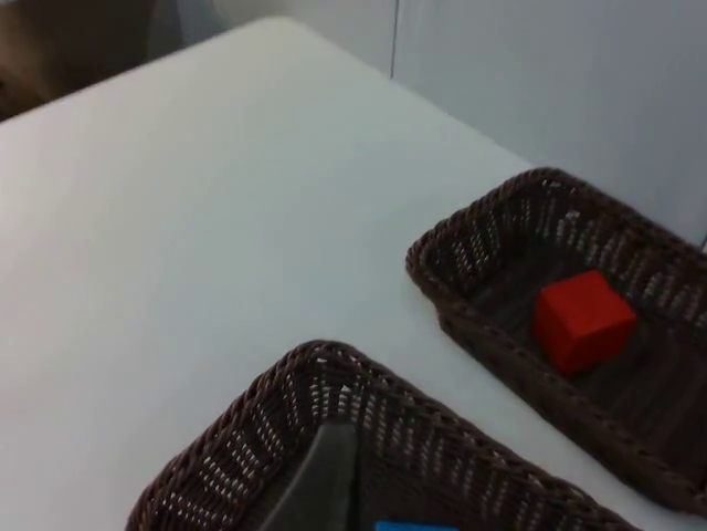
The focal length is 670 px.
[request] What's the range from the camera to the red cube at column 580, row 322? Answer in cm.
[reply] I'd say 48.4 centimeters.
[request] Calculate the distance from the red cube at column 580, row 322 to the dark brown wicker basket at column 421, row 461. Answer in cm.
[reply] That's roughly 15.1 centimeters.
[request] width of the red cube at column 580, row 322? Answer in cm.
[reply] I'd estimate 6.4 centimeters.
